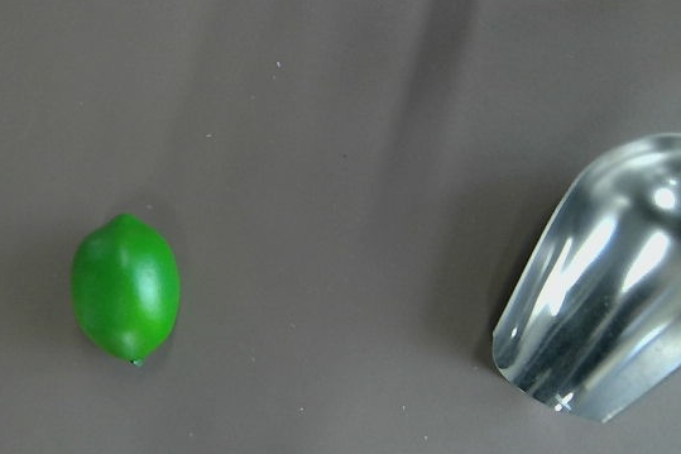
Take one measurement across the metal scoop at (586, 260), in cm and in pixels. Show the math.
True size ≈ 12.1 cm
Opposite edges: (586, 168), (586, 416)
Size in pixels = 416 − 168 = 248 px
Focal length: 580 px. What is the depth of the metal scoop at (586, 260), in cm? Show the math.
Distance = focal length × true size ÷ size in pixels = 580 × 12.1 ÷ 248 = 28.3 cm
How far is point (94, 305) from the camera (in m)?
0.284
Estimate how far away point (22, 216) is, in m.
0.334
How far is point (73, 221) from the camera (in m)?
0.332
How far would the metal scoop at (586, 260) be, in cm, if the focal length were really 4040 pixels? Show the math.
Distance = focal length × true size ÷ size in pixels = 4040 × 12.1 ÷ 248 = 197.1 cm
